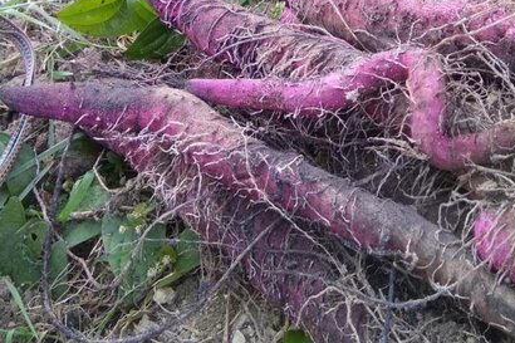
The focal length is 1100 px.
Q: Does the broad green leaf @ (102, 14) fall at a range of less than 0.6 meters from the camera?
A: nope
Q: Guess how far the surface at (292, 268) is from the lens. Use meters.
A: Looks like 0.761 meters.
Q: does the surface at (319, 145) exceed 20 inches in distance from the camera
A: yep
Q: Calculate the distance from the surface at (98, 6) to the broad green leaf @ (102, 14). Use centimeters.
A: Roughly 0.7 centimeters.
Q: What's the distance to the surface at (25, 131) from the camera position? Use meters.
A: Somewhere near 0.898 meters.
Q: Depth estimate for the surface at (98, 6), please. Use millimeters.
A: Maybe 930 millimeters.
